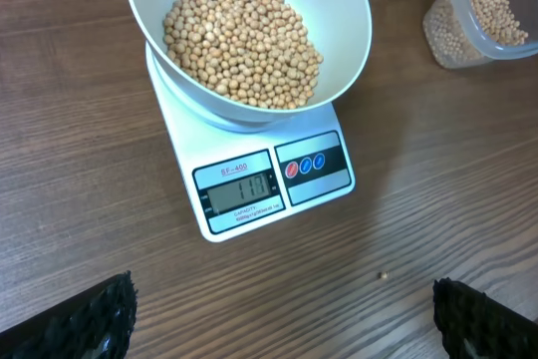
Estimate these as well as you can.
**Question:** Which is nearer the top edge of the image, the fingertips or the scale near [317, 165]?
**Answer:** The scale near [317, 165]

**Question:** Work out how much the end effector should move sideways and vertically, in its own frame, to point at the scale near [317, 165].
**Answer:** Right: 0.022 m, down: 0.047 m

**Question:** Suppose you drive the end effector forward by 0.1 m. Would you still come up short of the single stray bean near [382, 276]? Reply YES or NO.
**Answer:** YES

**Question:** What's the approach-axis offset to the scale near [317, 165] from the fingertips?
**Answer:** 0.205 m

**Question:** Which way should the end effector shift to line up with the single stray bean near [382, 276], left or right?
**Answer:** Right

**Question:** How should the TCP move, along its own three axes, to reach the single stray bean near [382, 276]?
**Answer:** Right: 0.089 m, down: 0.157 m, forward: 0.177 m

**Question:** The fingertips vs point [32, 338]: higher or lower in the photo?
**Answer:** Higher

